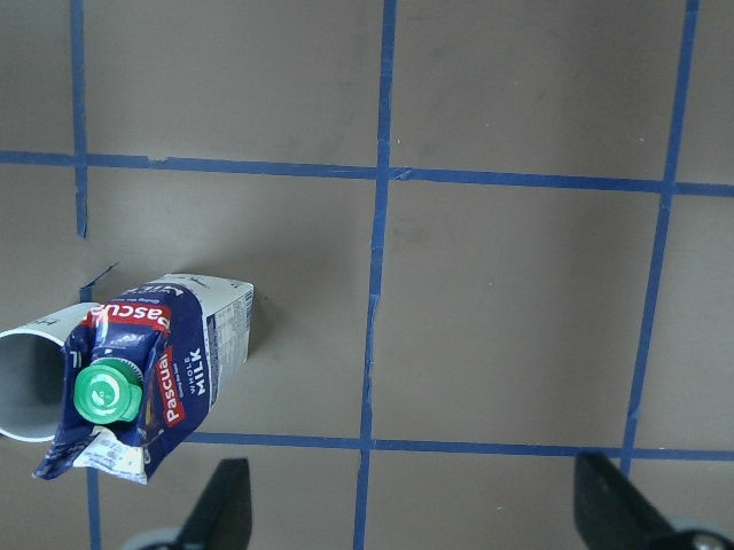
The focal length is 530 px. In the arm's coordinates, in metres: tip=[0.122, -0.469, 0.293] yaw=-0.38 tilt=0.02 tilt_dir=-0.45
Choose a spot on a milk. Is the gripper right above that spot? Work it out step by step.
Milk: pixel (150, 367)
Going straight down, the gripper lands at: (377, 303)
Error right in the picture ≈ -0.122 m
Error up in the picture ≈ 0.001 m
Picture right, in the arm's axes = (cos(yaw), sin(yaw)) = (cos(-0.38), sin(-0.38)) = (0.929, -0.371)
Picture up, in the arm's axes = (-sin(yaw), cos(yaw)) = (0.371, 0.929)
Move = error right · picture right + error up · picture up = -0.122 · (0.929, -0.371) + 0.001 · (0.371, 0.929) = (-0.113, 0.046) m
New position = tip + move = (0.122, -0.469) + (-0.113, 0.046) = (0.009, -0.423) m
Distance to move = √((-0.113)² + 0.046²) = 0.122 m
Lined up (within 0.02 m)? 0.122 ≥ 0.02, so no
